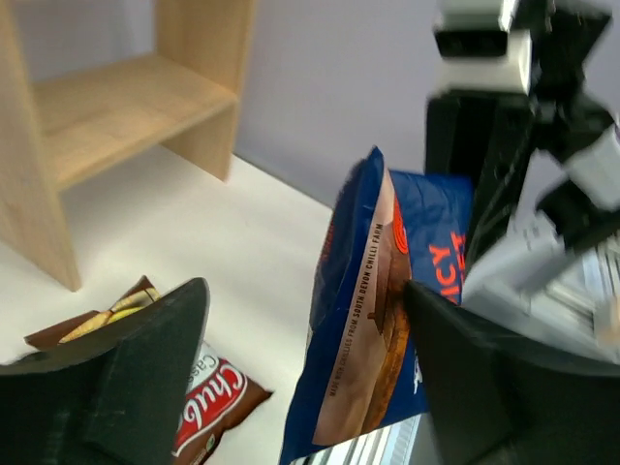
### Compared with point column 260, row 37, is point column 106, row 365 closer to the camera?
Yes.

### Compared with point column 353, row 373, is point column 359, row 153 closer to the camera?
No.

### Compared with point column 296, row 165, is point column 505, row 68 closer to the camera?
Yes.

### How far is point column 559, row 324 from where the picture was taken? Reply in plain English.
I'd say 86.0 centimeters.

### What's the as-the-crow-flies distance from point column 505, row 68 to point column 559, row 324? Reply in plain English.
About 83.5 centimeters.

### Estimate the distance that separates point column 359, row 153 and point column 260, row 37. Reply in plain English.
roughly 32.9 centimeters

